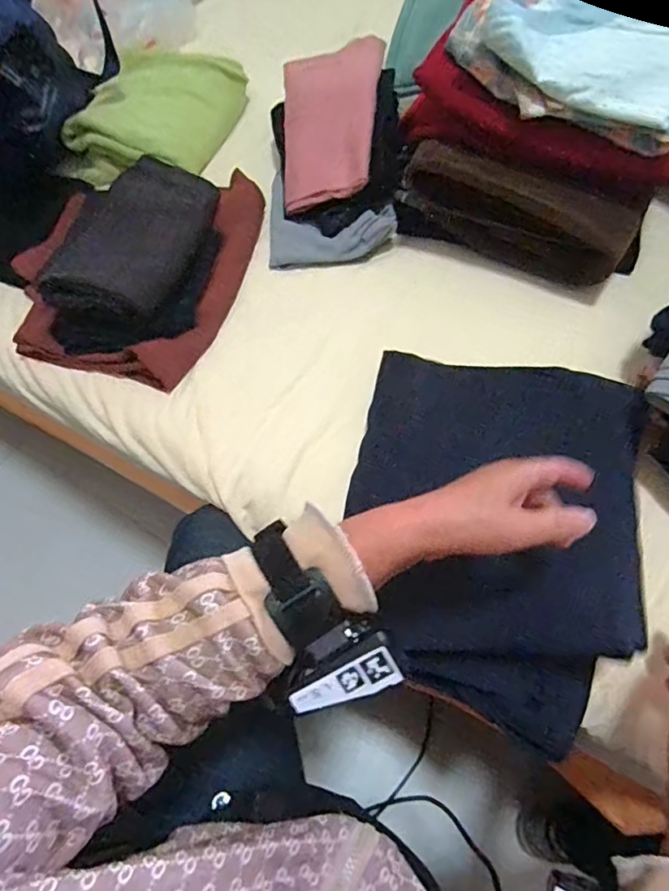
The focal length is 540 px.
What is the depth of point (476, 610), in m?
0.433
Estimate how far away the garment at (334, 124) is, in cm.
64.1
